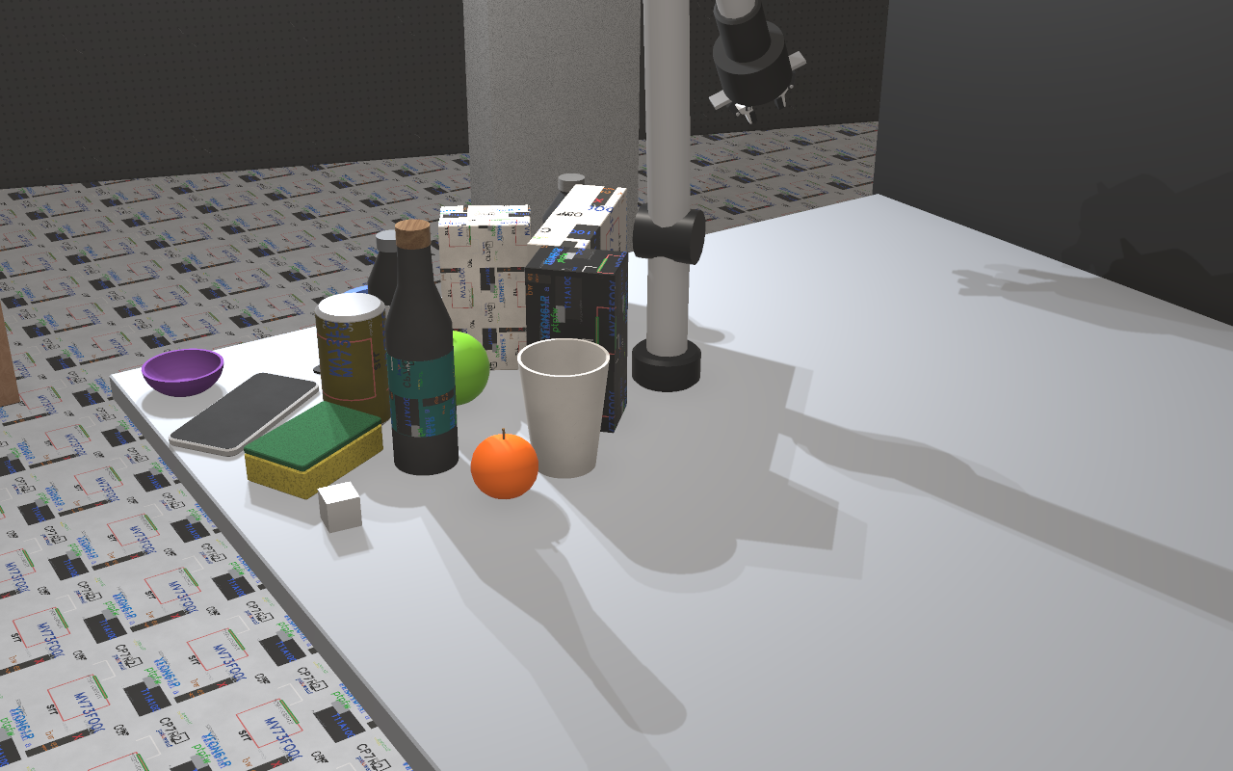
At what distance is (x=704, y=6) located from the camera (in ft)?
16.169

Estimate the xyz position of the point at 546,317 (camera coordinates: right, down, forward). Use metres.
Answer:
(-0.066, -0.064, 1.325)

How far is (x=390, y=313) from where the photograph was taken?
1238mm

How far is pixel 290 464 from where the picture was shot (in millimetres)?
1236

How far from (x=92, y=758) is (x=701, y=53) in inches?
139.97

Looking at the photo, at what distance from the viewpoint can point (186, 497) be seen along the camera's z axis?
9.102 feet

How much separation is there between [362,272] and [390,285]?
99.87 inches

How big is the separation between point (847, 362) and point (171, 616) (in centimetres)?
141.8

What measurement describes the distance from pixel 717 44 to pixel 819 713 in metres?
0.911

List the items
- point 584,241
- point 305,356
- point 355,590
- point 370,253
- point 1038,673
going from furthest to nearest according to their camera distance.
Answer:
1. point 370,253
2. point 305,356
3. point 584,241
4. point 355,590
5. point 1038,673

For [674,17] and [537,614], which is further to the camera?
[674,17]

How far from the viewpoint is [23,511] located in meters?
2.725

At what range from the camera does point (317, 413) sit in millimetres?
1321

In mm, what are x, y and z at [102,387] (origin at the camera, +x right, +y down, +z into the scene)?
(-1174, 5, 3215)

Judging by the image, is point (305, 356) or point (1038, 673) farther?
point (305, 356)

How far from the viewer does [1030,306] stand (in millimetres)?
1657

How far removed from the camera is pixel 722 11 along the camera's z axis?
1564mm

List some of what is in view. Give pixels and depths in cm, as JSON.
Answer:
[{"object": "phone", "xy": [244, 414], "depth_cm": 137.7}, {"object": "cup", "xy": [564, 403], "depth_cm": 124.0}]
